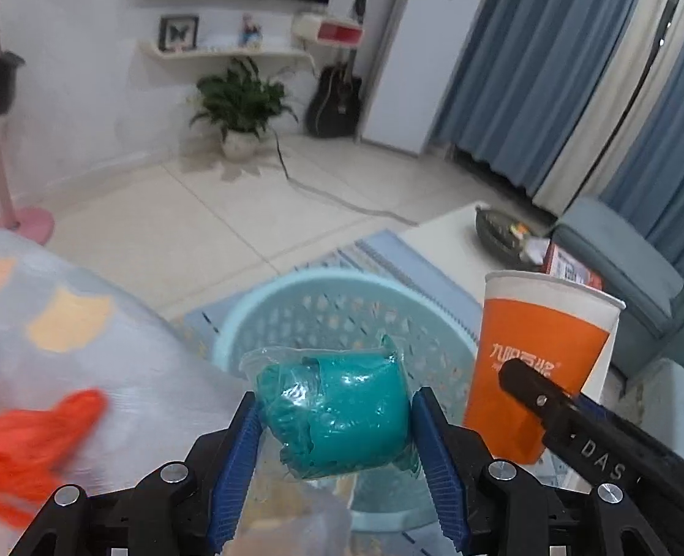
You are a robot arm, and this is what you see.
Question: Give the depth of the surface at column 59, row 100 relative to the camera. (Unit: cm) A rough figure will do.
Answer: Maybe 113 cm.

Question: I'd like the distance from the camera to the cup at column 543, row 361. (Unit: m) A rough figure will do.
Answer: The cup at column 543, row 361 sits about 0.17 m away.

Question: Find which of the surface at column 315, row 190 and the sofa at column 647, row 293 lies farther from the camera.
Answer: The farther one is the surface at column 315, row 190.

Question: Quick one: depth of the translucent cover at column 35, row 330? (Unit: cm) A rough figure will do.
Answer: It's 16 cm away.

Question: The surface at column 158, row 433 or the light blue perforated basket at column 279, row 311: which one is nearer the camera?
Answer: The surface at column 158, row 433, it seems.

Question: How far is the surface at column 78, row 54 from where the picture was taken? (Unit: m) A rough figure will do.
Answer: The camera is 1.06 m from the surface at column 78, row 54.

